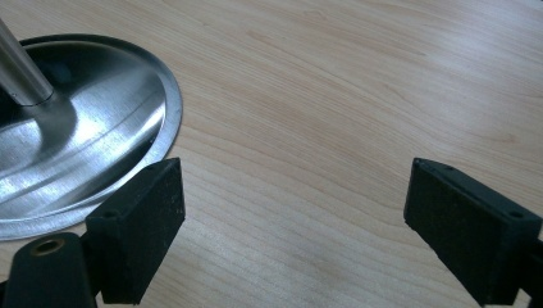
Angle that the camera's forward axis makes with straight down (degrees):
33 degrees
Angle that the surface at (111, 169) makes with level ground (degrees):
1 degree
